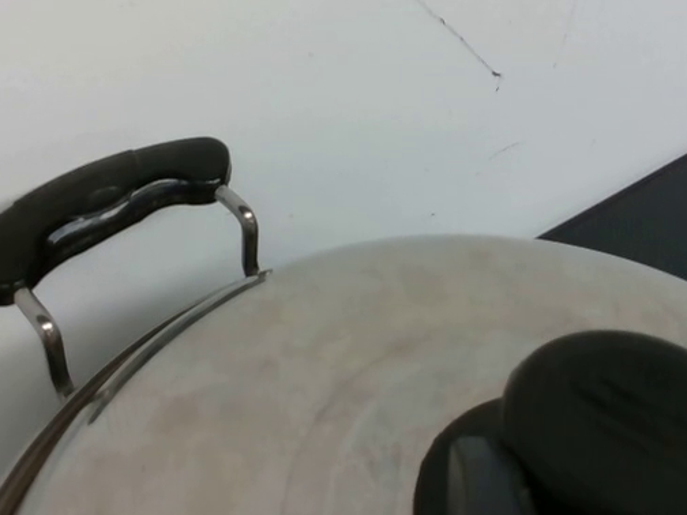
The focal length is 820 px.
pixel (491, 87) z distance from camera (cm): 32.2
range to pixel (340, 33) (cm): 26.9
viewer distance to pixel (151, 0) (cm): 22.8
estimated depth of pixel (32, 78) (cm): 21.9
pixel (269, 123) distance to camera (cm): 26.8
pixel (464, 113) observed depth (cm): 32.0
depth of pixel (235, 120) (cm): 26.0
